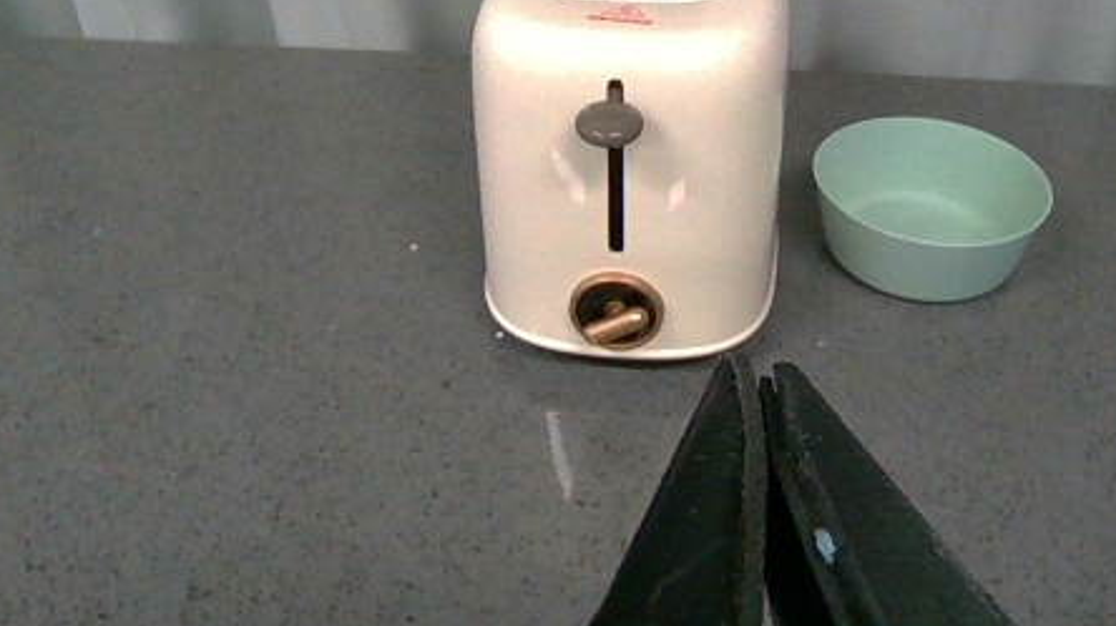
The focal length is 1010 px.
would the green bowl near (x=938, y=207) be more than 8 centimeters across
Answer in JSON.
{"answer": true}
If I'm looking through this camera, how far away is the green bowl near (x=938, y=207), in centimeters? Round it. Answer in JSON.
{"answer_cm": 56}
